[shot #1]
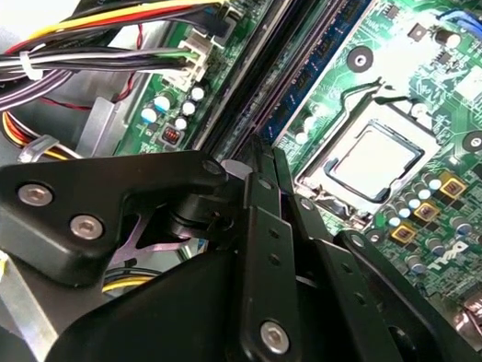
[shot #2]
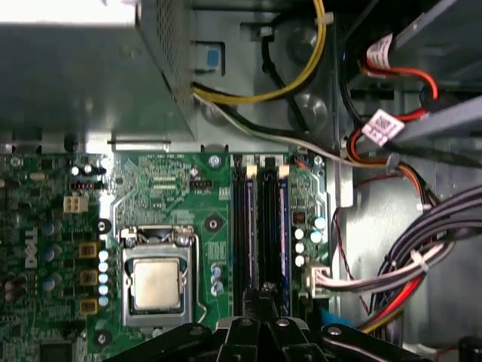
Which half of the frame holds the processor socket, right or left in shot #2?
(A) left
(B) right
A
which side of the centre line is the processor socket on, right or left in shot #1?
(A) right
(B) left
A
